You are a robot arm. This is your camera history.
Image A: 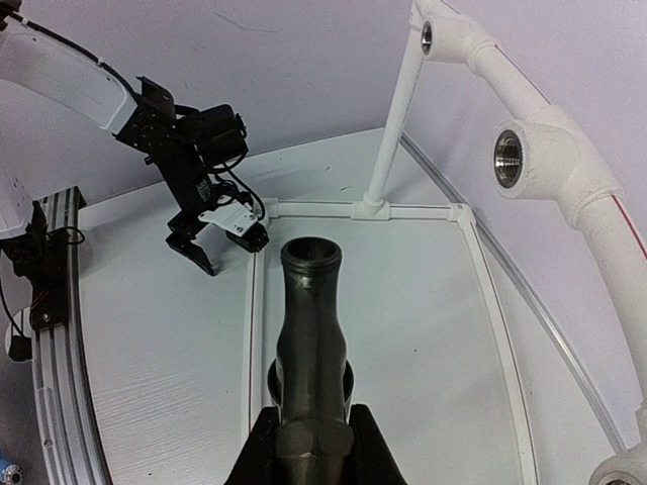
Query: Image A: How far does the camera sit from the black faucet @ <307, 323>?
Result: 0.094 m
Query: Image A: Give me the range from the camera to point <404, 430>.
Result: 0.407 m
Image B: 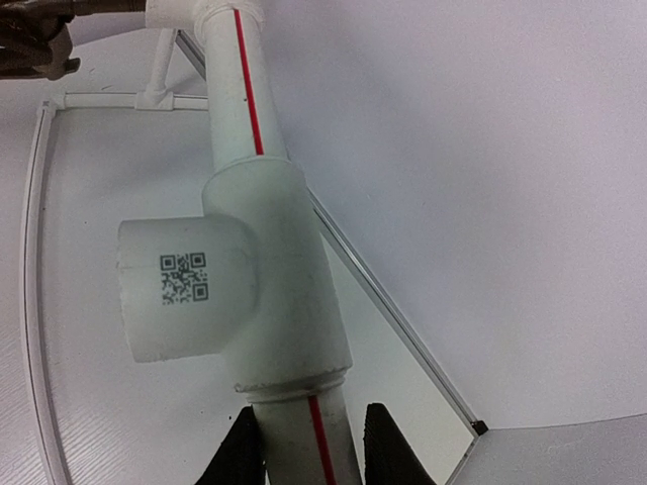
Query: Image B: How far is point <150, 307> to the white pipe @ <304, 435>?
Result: 0.047 m
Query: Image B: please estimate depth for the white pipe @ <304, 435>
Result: 0.075 m
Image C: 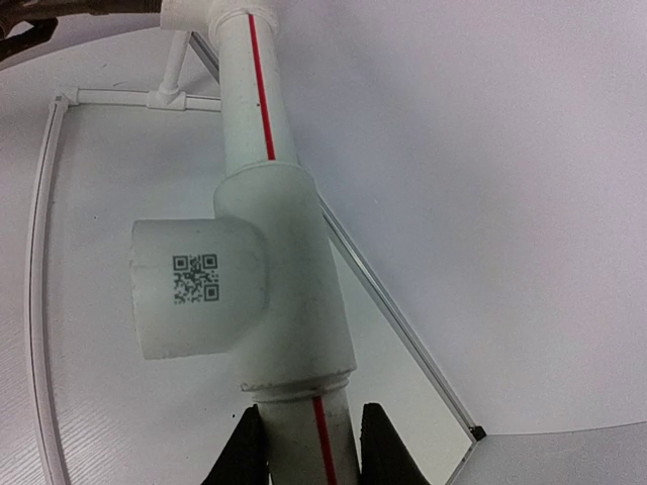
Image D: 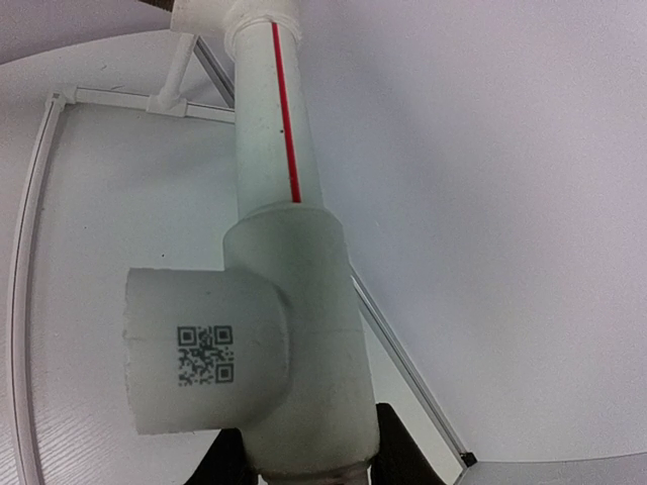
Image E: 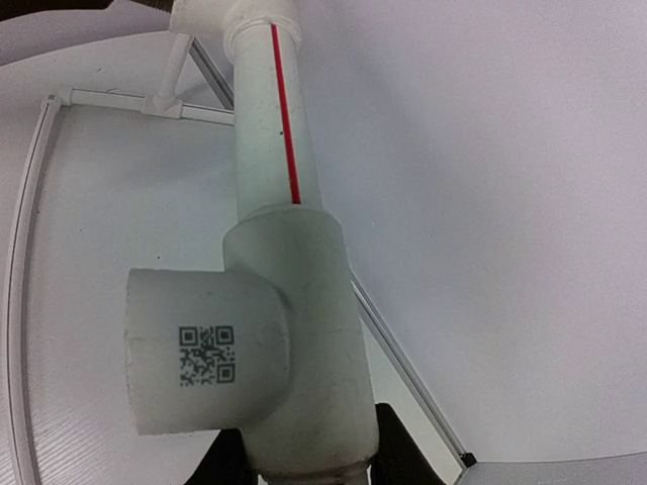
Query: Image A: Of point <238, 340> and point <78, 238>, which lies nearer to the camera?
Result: Point <238, 340>
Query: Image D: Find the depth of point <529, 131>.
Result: 0.336 m
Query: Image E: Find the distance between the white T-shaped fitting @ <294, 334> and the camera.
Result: 0.069 m
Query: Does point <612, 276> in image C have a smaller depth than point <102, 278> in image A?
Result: Yes
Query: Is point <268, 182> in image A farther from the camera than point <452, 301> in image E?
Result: Yes
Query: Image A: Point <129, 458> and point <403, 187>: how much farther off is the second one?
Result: 0.324 m
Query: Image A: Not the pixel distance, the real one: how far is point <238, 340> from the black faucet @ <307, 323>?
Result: 0.407 m
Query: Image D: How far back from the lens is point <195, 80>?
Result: 0.598 m
